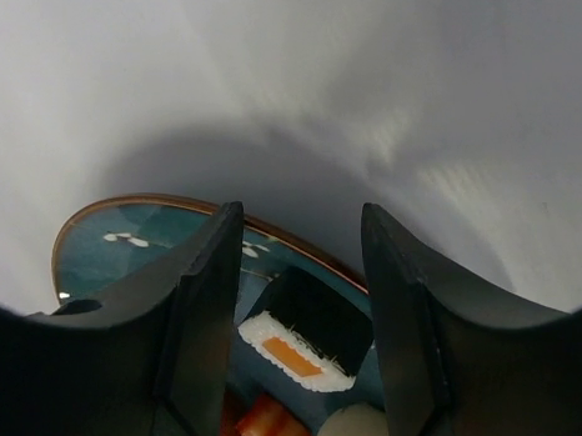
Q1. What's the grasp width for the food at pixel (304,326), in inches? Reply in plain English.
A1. About 1.6 in across.

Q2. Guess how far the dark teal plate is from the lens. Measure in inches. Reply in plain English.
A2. It's 8.4 in away.

